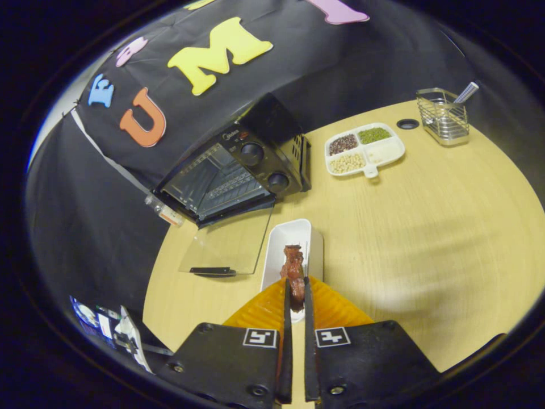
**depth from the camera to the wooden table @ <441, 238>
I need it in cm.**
15.5 centimetres

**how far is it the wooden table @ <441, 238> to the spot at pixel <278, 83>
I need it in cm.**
64.3 centimetres

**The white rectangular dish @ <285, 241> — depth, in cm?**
27.8 centimetres

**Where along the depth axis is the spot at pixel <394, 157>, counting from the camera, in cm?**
26.0 centimetres

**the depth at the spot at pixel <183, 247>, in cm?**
57.9 centimetres

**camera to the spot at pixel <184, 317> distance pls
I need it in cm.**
36.7 centimetres

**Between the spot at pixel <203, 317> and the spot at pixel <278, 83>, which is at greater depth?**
the spot at pixel <278, 83>

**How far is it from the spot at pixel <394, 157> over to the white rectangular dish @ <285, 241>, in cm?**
25.2 centimetres

